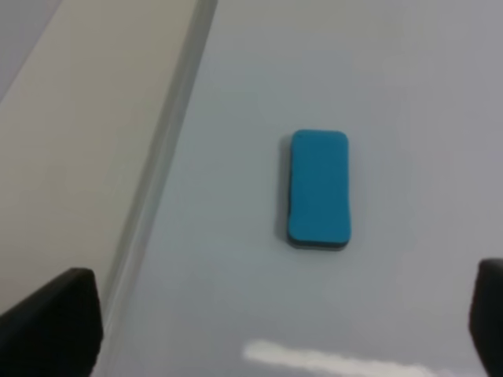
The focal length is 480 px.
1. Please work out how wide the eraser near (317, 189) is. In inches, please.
2.0 in.
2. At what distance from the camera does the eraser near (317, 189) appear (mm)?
408 mm.
